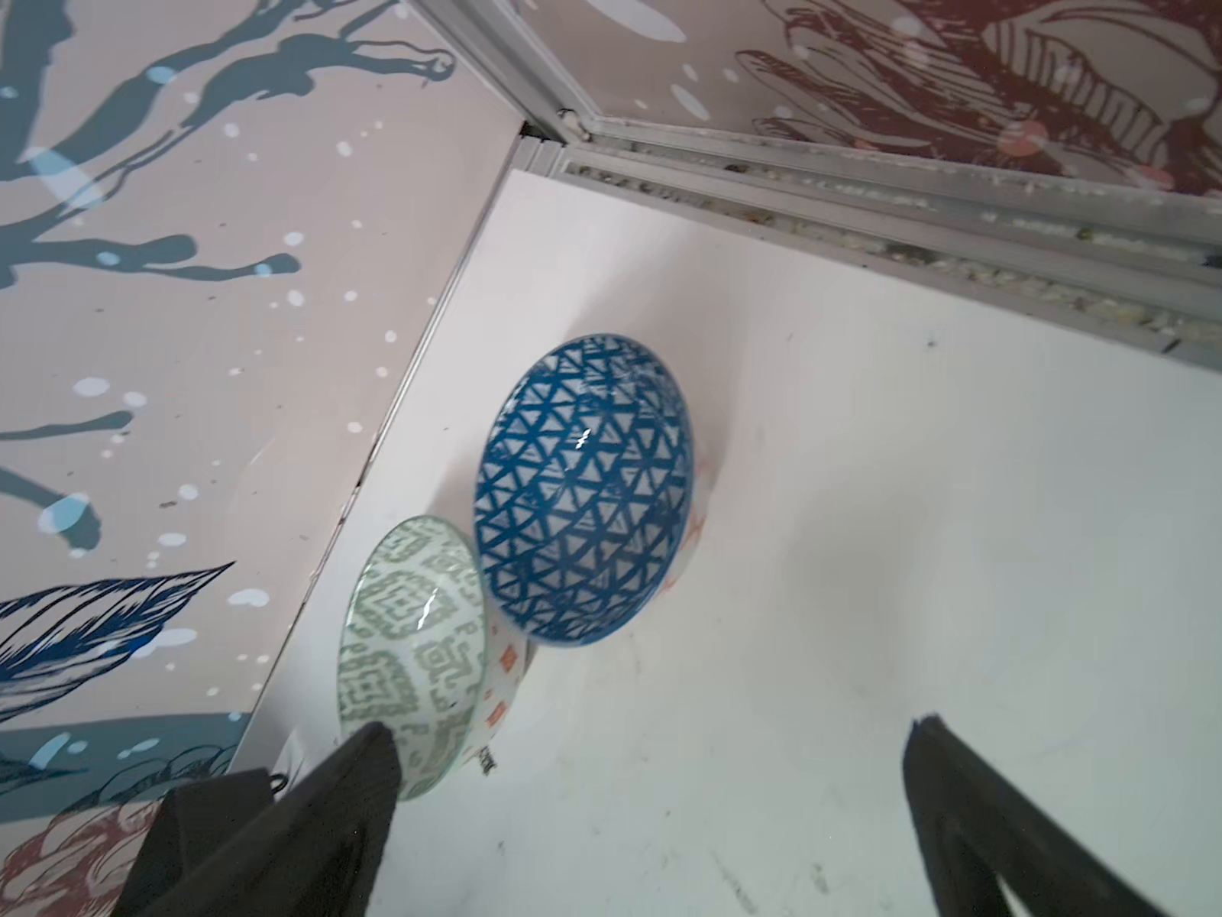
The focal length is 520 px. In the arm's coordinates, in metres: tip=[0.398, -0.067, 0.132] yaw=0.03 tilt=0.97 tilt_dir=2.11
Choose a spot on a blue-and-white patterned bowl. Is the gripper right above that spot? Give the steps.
Blue-and-white patterned bowl: at (585, 482)
Going straight down, the gripper lands at: (836, 693)
Error right in the picture ≈ -0.096 m
Error up in the picture ≈ 0.083 m
Picture right, in the arm's axes = (cos(yaw), sin(yaw)) = (cos(0.03), sin(0.03)) = (1.000, 0.030)
Picture up, in the arm's axes = (-sin(yaw), cos(yaw)) = (-0.030, 1.000)
Move = error right * picture right + error up * picture up = -0.096 * (1.000, 0.030) + 0.083 * (-0.030, 1.000) = (-0.098, 0.080) m
New position = tip + move = (0.398, -0.067) + (-0.098, 0.080) = (0.300, 0.013) m
Length of the move = sqrt((-0.098)^2 + 0.080^2) = 0.127 m
Lined up (within 0.02 m)? 0.127 >= 0.02, so no
